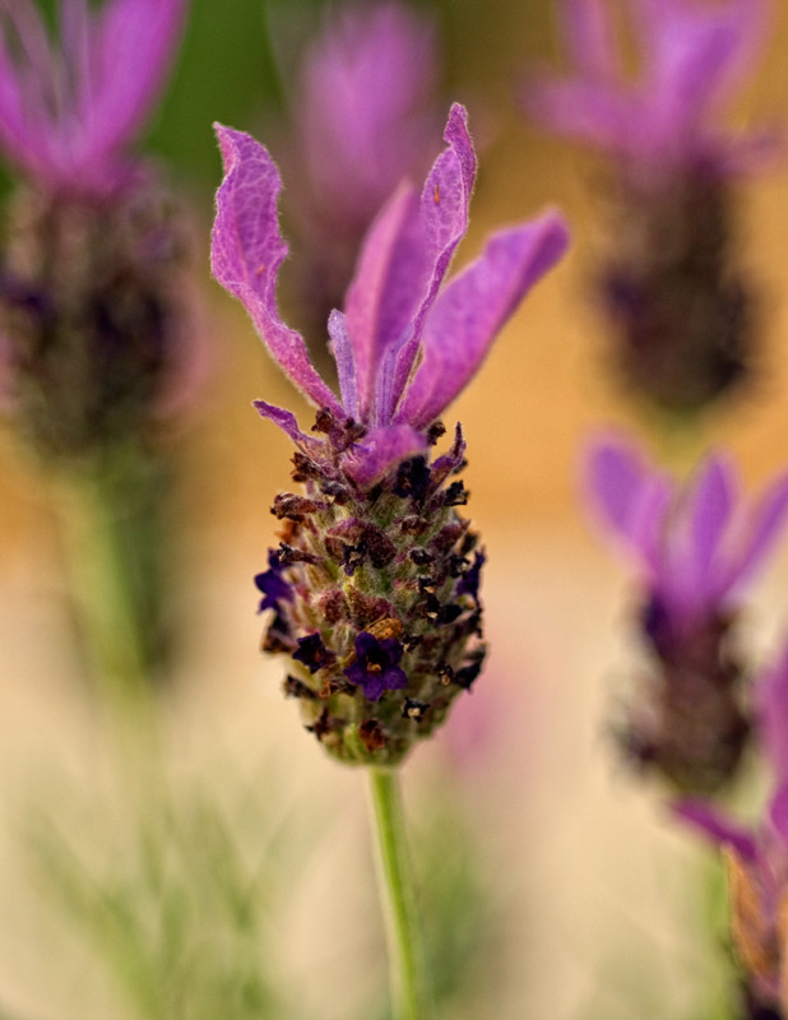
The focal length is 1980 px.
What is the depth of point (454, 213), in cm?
13.6
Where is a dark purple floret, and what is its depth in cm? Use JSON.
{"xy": [376, 666], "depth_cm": 14.8}
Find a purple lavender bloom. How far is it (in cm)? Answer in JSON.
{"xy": [381, 448], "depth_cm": 14.1}
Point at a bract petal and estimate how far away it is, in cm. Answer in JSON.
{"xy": [259, 255], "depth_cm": 14.3}
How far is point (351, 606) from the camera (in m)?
0.149
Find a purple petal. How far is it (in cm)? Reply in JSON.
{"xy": [440, 231], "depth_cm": 13.7}
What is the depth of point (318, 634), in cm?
15.0
